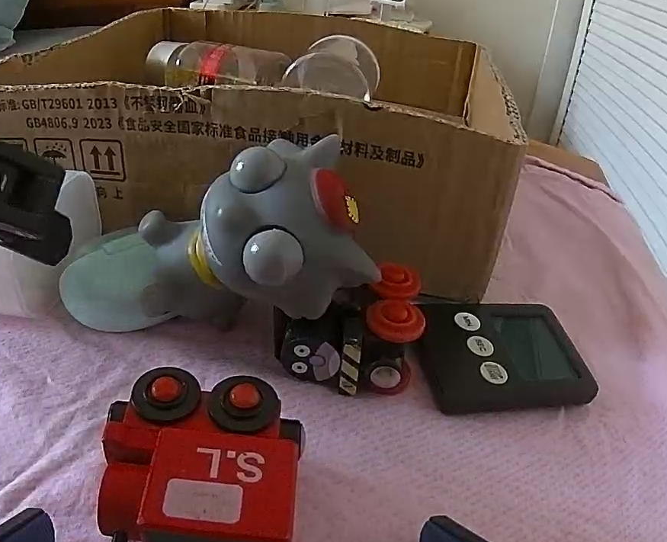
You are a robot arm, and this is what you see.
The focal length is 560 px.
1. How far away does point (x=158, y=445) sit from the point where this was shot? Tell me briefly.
Roughly 12.9 cm.
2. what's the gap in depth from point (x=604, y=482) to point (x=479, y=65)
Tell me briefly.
19.6 cm farther.
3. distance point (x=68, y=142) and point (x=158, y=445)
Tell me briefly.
Roughly 15.2 cm in a straight line.
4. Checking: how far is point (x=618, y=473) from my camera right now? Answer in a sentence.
I'd estimate 17.8 cm.
